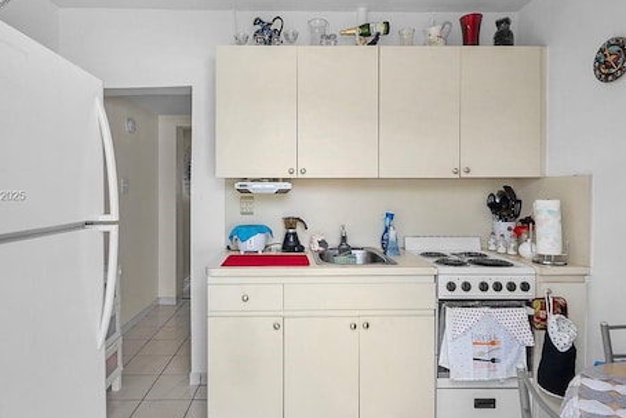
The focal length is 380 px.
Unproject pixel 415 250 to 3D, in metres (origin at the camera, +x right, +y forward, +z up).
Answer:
(0.68, 2.60, -0.27)

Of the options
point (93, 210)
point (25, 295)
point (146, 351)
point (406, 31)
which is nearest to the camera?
point (25, 295)

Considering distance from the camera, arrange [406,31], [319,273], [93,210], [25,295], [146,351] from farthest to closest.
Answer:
1. [146,351]
2. [406,31]
3. [319,273]
4. [93,210]
5. [25,295]

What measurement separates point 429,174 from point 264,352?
138 centimetres

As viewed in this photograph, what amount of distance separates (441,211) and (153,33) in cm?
229

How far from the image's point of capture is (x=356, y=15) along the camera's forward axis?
2508mm

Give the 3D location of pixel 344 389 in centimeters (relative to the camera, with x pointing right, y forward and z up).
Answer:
(16, 202, -93)

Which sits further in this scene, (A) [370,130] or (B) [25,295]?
(A) [370,130]

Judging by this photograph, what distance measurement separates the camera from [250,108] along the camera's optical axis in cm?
221

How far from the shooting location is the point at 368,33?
2309mm

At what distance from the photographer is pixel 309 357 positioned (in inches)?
78.7

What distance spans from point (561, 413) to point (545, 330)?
1.02 m

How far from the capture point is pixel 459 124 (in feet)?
7.57

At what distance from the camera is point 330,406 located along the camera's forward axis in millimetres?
2013

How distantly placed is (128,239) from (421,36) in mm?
3001

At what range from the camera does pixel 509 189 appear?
257cm

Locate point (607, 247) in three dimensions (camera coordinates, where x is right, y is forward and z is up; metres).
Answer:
(1.44, 1.95, -0.19)

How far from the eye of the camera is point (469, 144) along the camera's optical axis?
232cm

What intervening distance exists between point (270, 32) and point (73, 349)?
198cm

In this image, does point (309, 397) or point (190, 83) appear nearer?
point (309, 397)

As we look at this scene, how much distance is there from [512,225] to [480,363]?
37.4 inches

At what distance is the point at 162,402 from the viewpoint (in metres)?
2.38

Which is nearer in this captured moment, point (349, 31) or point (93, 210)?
point (93, 210)
